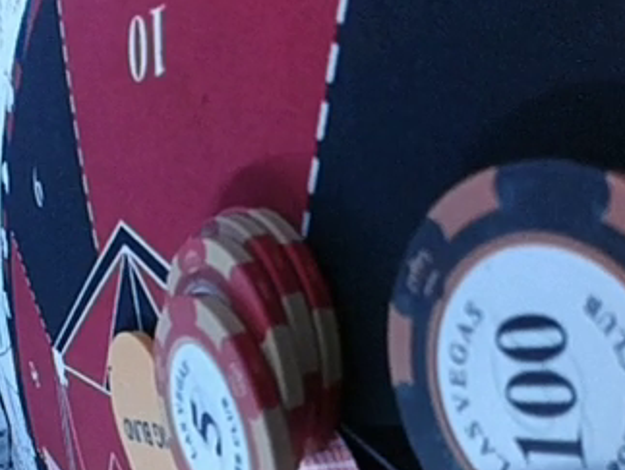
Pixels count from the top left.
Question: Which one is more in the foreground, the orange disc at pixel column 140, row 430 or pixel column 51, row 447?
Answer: the orange disc at pixel column 140, row 430

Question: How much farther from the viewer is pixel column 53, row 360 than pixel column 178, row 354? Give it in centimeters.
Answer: approximately 15.2 cm

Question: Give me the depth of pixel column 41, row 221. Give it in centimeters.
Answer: approximately 22.1 cm

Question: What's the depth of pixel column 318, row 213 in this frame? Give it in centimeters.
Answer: approximately 8.7 cm

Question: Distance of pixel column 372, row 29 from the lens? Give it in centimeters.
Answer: approximately 7.4 cm

